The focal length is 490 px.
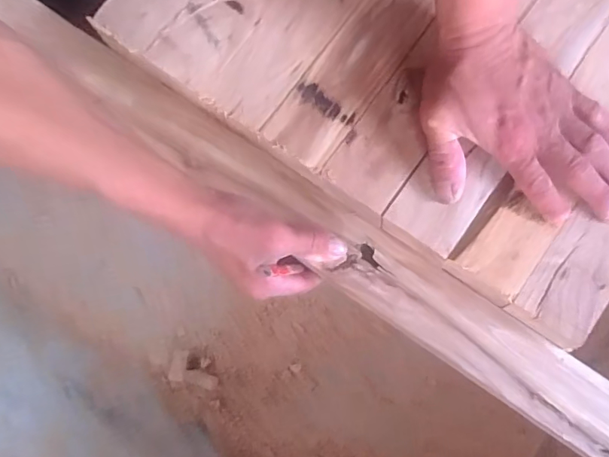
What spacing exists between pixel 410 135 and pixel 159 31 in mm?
229

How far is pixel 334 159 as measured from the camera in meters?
0.400

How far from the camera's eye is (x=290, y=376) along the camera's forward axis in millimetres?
984

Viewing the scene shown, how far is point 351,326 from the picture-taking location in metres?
1.003

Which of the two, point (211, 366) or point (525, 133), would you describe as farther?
point (211, 366)

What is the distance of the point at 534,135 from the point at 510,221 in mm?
66

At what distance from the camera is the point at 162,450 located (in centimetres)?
93.6

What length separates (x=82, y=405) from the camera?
3.202ft

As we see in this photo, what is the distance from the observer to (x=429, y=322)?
0.391 m

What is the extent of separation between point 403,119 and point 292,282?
0.168 meters

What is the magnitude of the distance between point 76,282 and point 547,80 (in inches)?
40.49

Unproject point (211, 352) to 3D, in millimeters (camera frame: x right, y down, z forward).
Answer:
(-182, 257, 1021)

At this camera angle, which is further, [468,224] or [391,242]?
[391,242]

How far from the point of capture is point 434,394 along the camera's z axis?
943mm

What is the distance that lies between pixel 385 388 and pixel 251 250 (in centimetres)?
68.6

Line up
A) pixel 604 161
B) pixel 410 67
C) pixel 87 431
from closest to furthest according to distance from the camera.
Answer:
pixel 604 161 < pixel 410 67 < pixel 87 431

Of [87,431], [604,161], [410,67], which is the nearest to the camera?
[604,161]

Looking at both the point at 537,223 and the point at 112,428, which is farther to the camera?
the point at 112,428

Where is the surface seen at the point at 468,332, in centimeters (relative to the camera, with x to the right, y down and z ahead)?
(13.7, 8.6, 38.4)

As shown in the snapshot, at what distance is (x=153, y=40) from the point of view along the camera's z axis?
452mm

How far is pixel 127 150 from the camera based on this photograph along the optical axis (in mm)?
365

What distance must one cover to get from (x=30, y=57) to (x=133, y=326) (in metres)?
0.817

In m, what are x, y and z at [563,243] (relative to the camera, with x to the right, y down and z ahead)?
(0.202, 0.011, 0.356)
